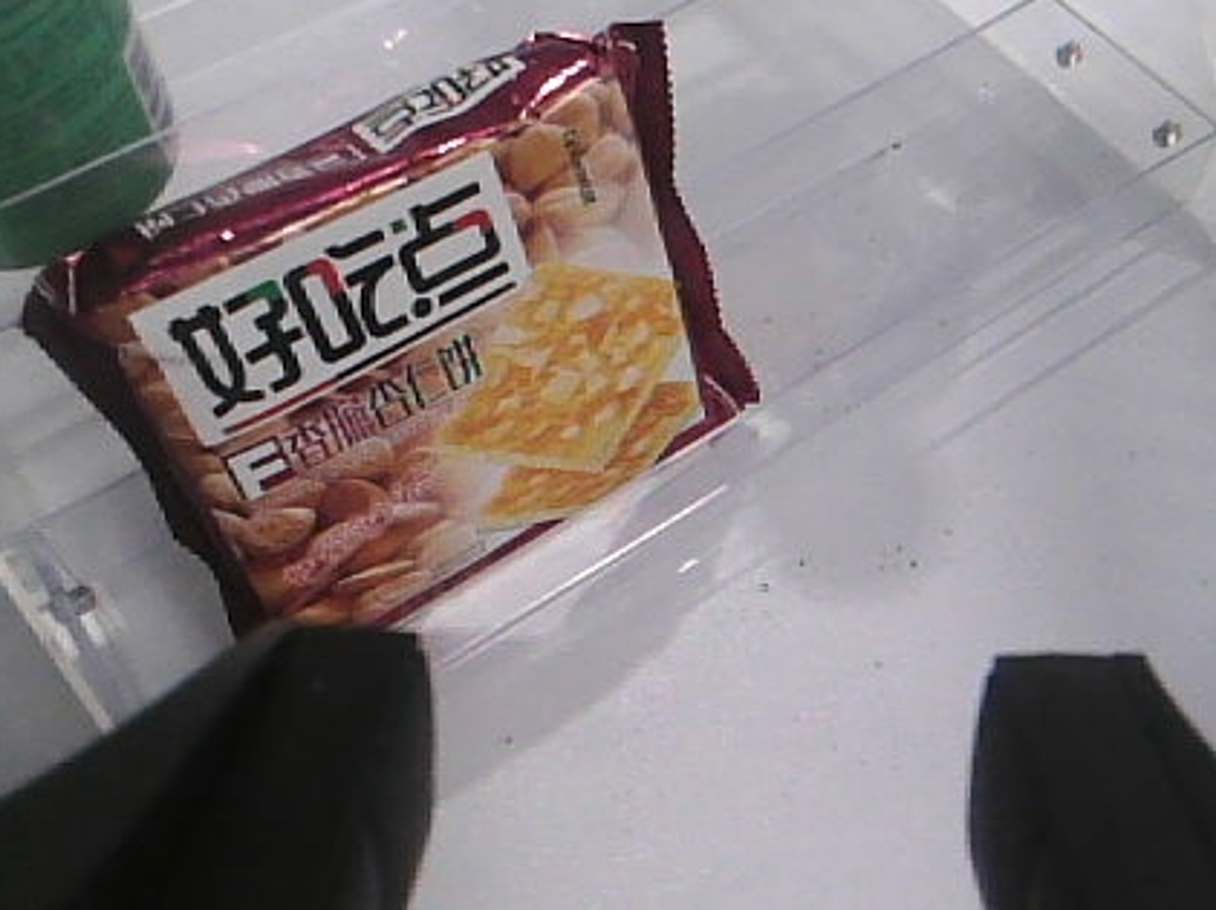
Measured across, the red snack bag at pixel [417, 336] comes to 13.6 centimeters.
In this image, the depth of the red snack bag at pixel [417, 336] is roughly 31.3 centimeters.
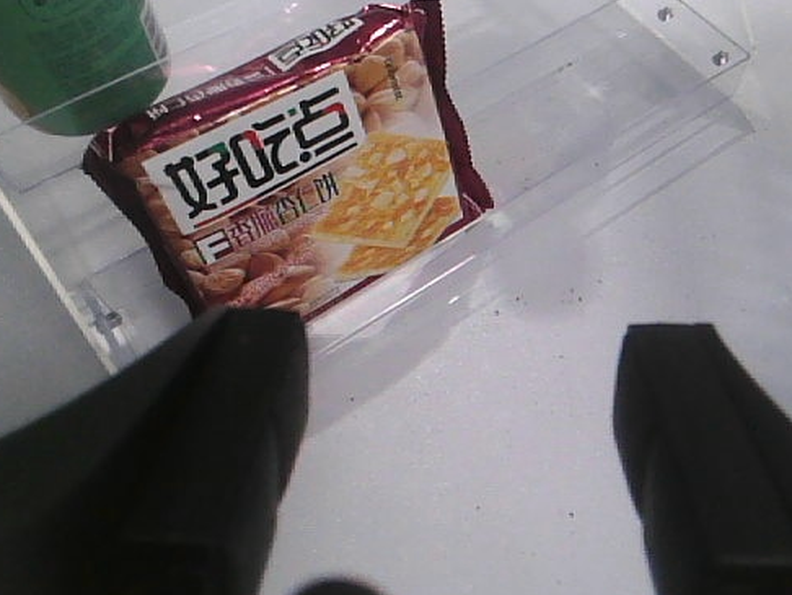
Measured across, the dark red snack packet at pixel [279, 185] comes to 13.7 centimeters.
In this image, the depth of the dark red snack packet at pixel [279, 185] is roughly 31.2 centimeters.
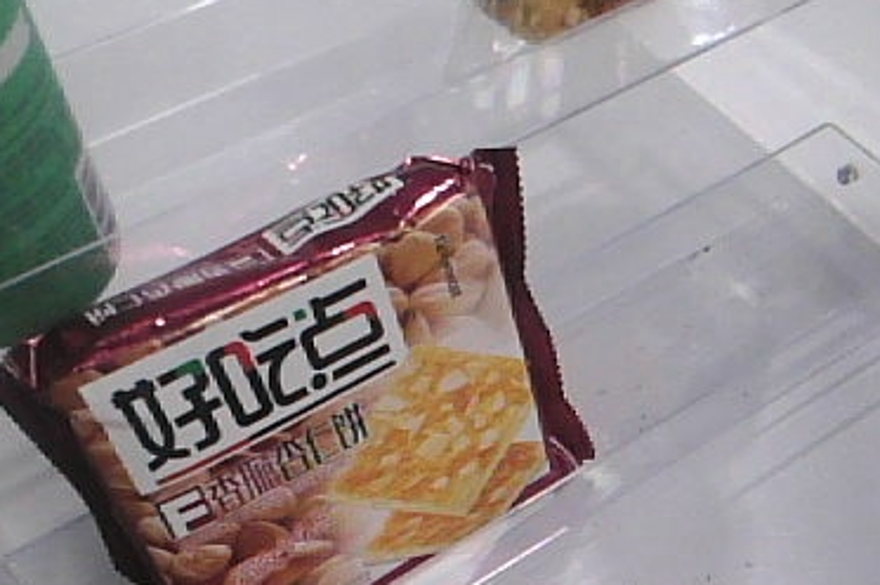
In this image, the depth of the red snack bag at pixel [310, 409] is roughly 31.2 centimeters.
